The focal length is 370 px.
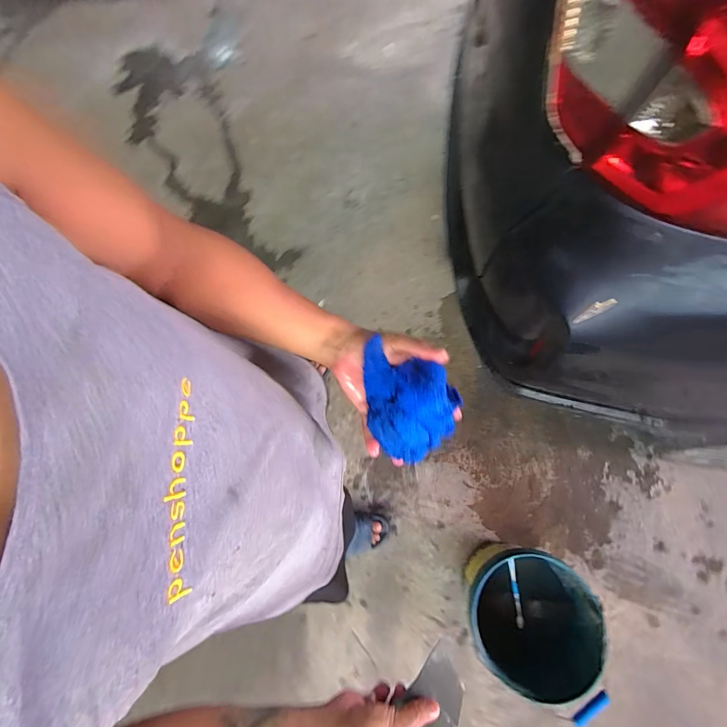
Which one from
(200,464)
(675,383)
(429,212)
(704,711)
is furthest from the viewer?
(429,212)

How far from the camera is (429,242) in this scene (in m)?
1.570

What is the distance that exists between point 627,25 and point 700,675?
1626mm

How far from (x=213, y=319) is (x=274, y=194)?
1.608 metres

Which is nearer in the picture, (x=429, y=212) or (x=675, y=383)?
(x=675, y=383)

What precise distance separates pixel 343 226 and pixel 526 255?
4.012 ft

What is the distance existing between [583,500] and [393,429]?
115.8cm

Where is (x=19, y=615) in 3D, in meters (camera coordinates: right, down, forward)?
(-0.151, 0.111, 0.160)

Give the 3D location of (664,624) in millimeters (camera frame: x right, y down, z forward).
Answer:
(941, 816, 1143)

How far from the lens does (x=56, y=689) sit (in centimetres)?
17.3

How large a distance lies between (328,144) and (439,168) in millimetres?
583

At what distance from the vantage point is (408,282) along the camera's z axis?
5.075 ft

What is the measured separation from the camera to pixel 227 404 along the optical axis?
1.035ft

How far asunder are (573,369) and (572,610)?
691 millimetres

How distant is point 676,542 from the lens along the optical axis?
1.220 m

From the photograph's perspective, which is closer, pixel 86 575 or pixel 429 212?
pixel 86 575

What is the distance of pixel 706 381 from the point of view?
700 millimetres

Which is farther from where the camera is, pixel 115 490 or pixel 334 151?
pixel 334 151

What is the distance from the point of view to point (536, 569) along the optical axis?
1099mm

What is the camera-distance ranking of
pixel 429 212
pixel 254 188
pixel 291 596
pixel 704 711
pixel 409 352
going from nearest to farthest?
pixel 409 352 < pixel 291 596 < pixel 704 711 < pixel 429 212 < pixel 254 188

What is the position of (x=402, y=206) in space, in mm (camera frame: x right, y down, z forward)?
(174, -705, 1646)

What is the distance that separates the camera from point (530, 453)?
130.4 centimetres

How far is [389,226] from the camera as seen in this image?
5.362ft
